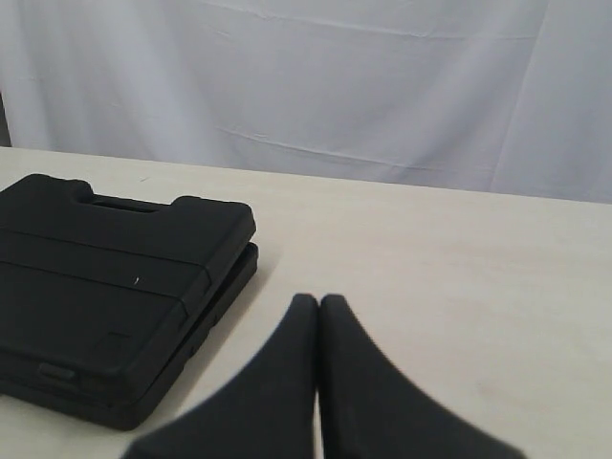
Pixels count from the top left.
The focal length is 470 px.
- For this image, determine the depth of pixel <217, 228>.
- Approx. 17.0 in.
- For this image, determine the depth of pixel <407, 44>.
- Approx. 37.9 in.
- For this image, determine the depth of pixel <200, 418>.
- Approx. 2.5 in.
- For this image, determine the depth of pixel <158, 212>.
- Approx. 18.1 in.
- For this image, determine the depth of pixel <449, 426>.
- Approx. 2.5 in.
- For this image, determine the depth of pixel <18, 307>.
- Approx. 13.6 in.
